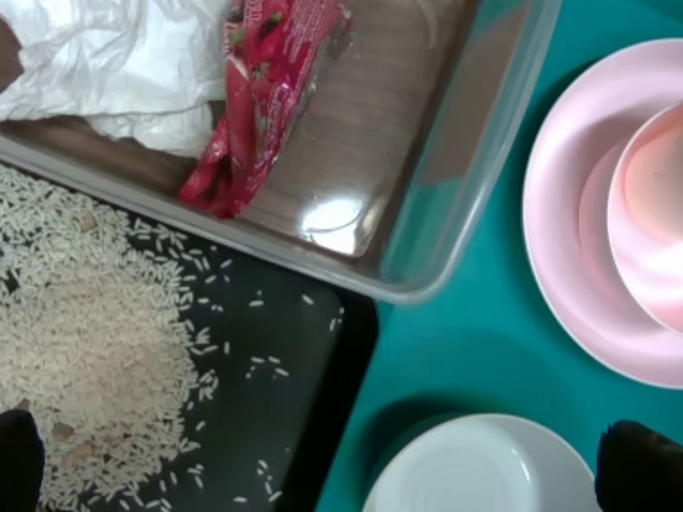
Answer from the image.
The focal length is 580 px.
Which one's nearer, the point at 183,410 or the point at 458,199?
1: the point at 183,410
2: the point at 458,199
Answer:
2
I need the actual distance from the point at 377,215 to the point at 628,290, not the on-screen one.
1: 0.134 m
2: 0.489 m
3: 0.317 m
4: 0.206 m
Answer:
1
For this image, determine the depth of the point at 377,215.
1: 1.427 m
2: 0.310 m
3: 0.144 m
4: 0.665 m
Answer:
2
What's the distance to the point at 447,509 from the camera position?
1: 0.087 m
2: 0.313 m
3: 0.165 m
4: 0.594 m
Answer:
2
